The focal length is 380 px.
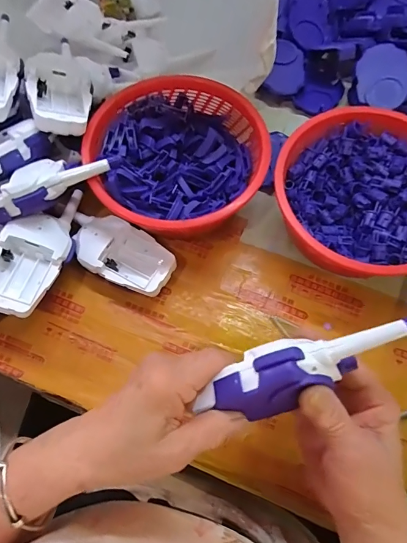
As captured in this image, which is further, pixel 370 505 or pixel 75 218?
pixel 75 218

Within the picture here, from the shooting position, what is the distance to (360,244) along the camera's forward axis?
37.6 centimetres

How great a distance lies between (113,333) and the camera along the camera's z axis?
0.387 meters

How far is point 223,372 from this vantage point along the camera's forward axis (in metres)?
0.254

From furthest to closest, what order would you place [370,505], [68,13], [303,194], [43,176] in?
1. [68,13]
2. [303,194]
3. [43,176]
4. [370,505]

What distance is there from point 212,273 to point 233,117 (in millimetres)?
172

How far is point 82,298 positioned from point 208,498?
0.234 metres

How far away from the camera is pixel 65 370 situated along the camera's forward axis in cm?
36.6

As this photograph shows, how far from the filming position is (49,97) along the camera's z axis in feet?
1.297

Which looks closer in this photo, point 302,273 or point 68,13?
point 302,273

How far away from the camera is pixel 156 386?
0.226m

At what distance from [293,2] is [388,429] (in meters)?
0.533

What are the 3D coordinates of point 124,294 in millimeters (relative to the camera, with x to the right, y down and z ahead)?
(-86, 25, 405)

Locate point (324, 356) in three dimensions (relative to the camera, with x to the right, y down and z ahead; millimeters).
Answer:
(77, 54, 240)

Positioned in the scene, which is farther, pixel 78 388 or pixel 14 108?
pixel 14 108

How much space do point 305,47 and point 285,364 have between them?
458 millimetres

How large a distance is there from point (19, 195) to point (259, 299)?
0.258 metres

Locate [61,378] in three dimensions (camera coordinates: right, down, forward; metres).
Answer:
(-0.140, 0.105, 0.363)

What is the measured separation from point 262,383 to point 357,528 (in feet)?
0.398

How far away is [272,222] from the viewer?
1.459 ft

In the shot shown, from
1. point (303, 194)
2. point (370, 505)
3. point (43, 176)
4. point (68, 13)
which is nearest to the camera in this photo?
point (370, 505)

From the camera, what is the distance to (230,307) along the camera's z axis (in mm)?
397

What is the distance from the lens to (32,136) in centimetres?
37.7
